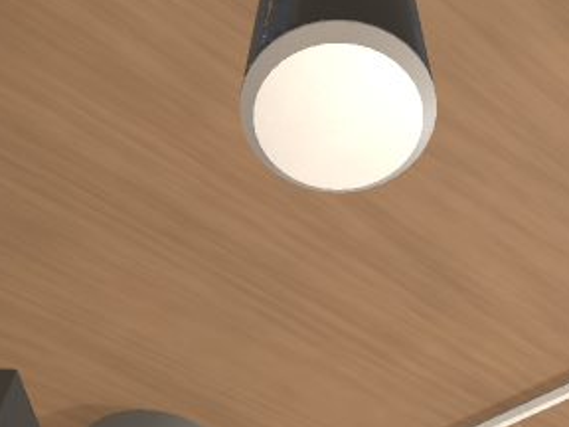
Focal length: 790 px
the can at <336, 48> distance from viewpoint:
19.4 cm
the pencil at <536, 404> distance to camera:
46.6 cm
point <16, 84> distance from viewpoint:
36.0 cm
straight-line distance the pencil at <536, 404> to the can at <336, 48>:
34.3 cm
shallower of point <425, 416> and point <36, 129>:
Point <36, 129>
